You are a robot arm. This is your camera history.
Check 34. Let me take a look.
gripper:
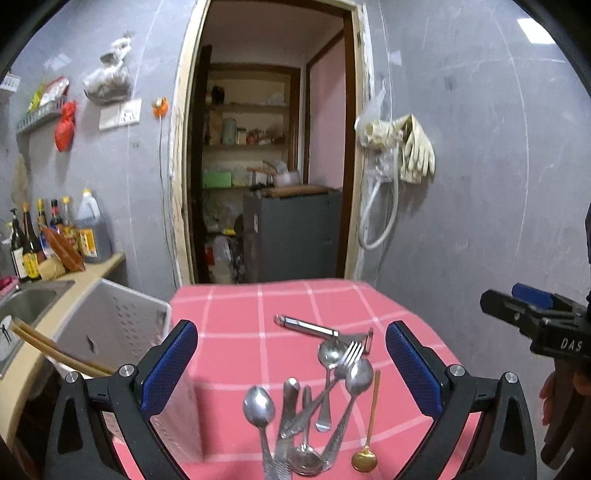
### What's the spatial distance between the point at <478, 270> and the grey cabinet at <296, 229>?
Approximately 92.6 cm

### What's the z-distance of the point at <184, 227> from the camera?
Approximately 74.0 cm

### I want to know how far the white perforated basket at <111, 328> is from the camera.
Approximately 16.4 cm

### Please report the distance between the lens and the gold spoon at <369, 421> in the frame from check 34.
Approximately 20.2 cm

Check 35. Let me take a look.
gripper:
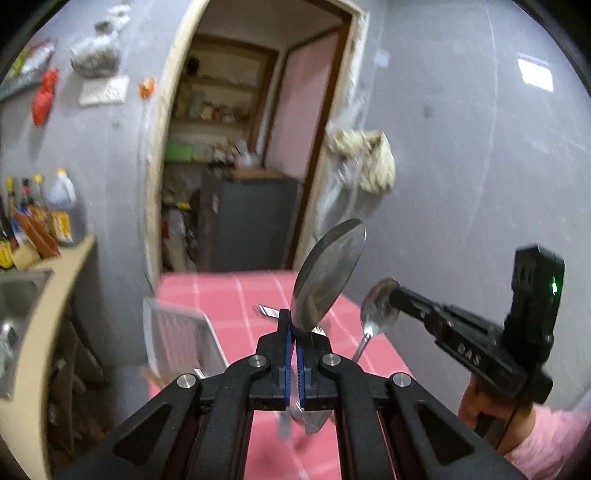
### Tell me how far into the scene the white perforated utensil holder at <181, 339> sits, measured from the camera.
Approximately 26.3 cm

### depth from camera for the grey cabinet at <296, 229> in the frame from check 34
Approximately 124.1 cm

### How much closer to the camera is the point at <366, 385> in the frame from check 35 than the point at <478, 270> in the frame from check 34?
44.3 cm

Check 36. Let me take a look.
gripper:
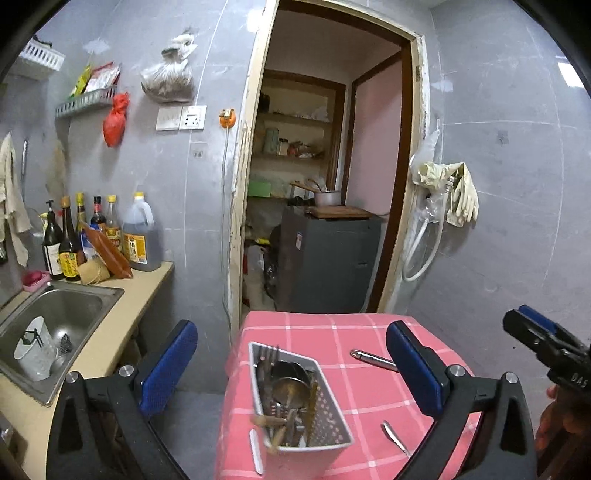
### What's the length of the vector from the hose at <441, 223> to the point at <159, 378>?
Approximately 94.2 cm

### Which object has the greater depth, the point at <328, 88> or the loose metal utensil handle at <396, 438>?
The point at <328, 88>

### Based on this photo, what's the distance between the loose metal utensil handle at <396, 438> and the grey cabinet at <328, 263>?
Approximately 108.2 cm

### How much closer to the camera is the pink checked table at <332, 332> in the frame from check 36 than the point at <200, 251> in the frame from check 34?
106.6 cm

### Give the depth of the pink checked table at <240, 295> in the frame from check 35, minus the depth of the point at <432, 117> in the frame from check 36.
-21.3 cm

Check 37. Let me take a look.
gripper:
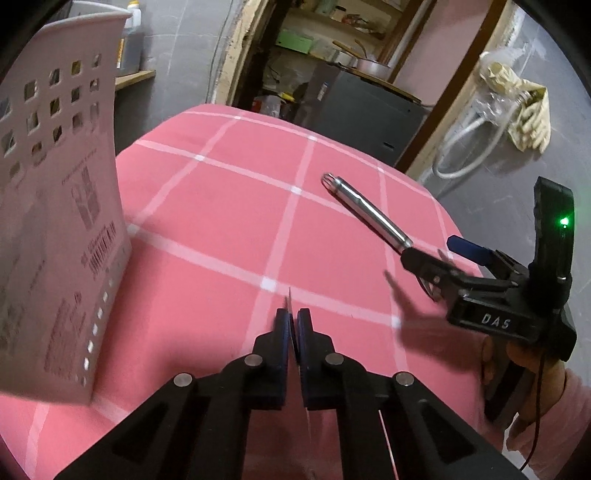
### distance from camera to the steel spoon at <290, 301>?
Approximately 14.1 cm

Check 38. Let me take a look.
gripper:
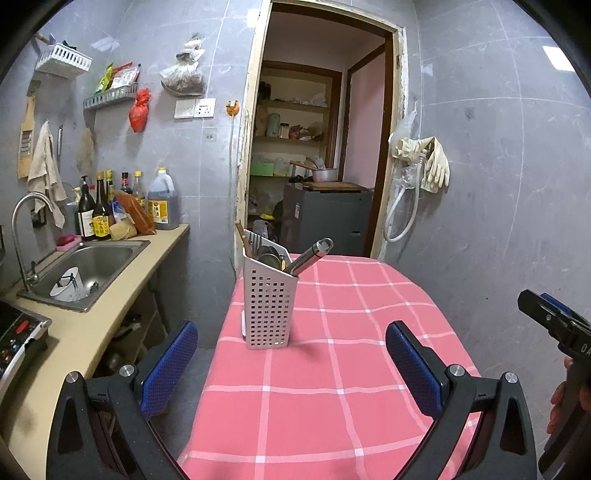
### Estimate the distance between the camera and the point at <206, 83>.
Approximately 68.8 cm

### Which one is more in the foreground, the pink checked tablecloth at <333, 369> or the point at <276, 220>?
The pink checked tablecloth at <333, 369>

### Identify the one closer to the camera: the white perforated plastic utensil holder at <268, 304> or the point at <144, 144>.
The white perforated plastic utensil holder at <268, 304>

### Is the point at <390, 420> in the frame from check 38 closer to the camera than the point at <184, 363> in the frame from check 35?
Yes

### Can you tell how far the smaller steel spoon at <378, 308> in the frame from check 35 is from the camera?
Approximately 20.0 cm

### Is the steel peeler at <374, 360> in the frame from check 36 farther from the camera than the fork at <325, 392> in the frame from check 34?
Yes

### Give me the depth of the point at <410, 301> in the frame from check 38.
Approximately 49.5 cm

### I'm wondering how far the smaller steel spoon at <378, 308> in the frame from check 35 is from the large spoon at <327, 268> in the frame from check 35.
Approximately 13.7 cm

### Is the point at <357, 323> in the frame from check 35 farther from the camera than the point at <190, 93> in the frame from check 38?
No

